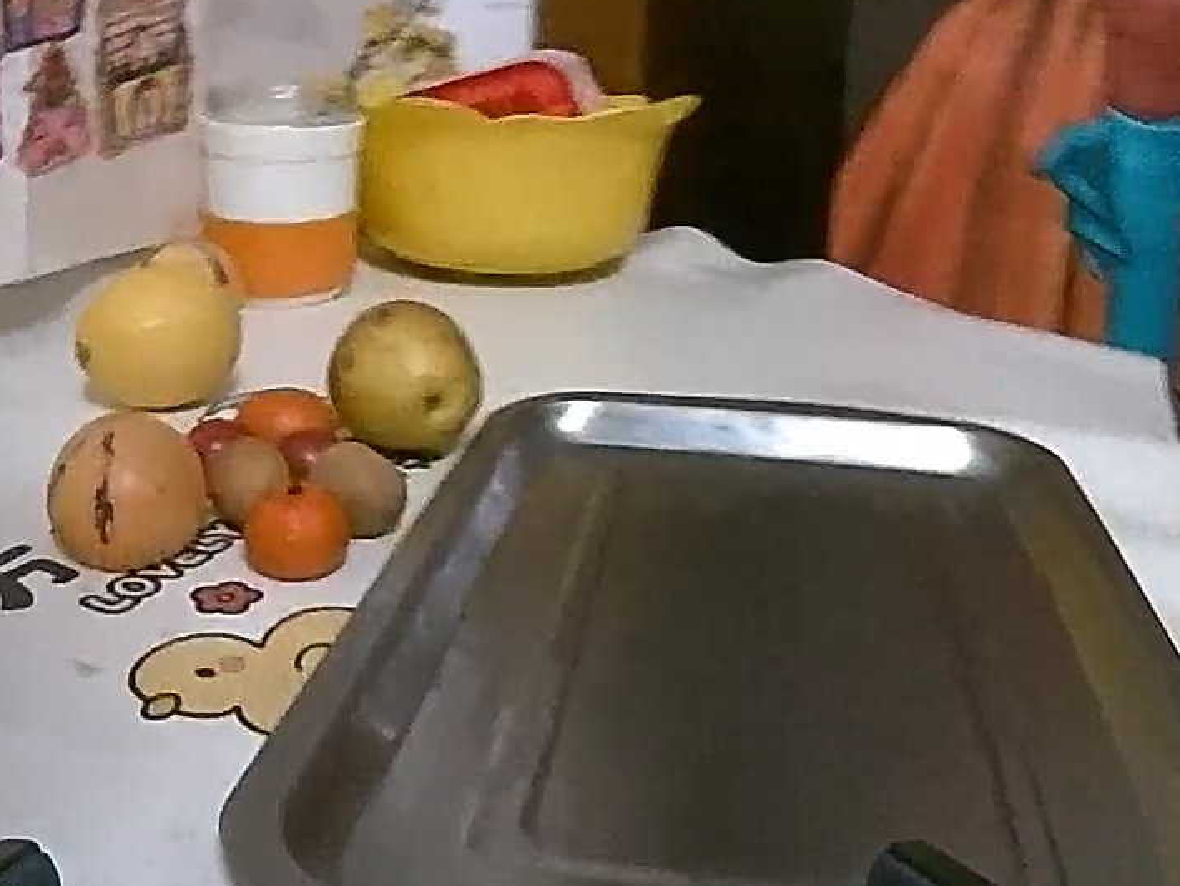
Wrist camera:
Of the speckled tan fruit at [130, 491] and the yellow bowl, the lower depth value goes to the speckled tan fruit.
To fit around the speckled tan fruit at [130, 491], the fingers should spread 4 cm.
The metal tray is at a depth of 28 cm.
